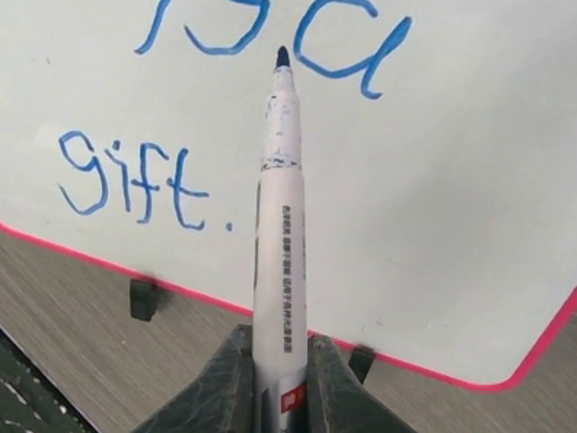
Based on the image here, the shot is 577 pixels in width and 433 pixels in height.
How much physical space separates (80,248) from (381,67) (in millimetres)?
240

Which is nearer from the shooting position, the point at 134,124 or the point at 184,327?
the point at 134,124

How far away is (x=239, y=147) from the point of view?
29.5 centimetres

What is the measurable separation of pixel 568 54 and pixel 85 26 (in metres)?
0.19

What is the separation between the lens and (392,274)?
31.8 centimetres

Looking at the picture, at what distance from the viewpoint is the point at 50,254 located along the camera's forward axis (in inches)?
17.02

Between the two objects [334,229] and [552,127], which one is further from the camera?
[334,229]

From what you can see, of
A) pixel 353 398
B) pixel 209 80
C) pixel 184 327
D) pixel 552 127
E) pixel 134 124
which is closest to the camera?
pixel 353 398

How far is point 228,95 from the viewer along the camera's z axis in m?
0.28

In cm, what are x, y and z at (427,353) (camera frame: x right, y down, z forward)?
(7.9, 7.8, 35.3)

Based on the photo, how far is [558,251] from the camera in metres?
0.27

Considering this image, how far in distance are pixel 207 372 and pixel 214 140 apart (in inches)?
7.71

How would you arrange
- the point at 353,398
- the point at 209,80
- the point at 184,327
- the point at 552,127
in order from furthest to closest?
the point at 184,327 > the point at 209,80 > the point at 552,127 > the point at 353,398

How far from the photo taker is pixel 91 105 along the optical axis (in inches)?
12.16

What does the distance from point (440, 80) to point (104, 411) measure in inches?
12.67

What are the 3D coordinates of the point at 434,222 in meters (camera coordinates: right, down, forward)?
(0.066, 0.003, 0.285)

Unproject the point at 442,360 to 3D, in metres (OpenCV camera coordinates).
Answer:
(0.088, 0.082, 0.352)

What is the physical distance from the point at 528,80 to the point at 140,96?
0.547 feet

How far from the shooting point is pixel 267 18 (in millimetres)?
244

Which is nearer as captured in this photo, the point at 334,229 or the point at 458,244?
the point at 458,244

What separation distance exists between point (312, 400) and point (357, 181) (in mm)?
191

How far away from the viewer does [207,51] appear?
0.867ft

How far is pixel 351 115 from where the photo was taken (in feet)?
0.86
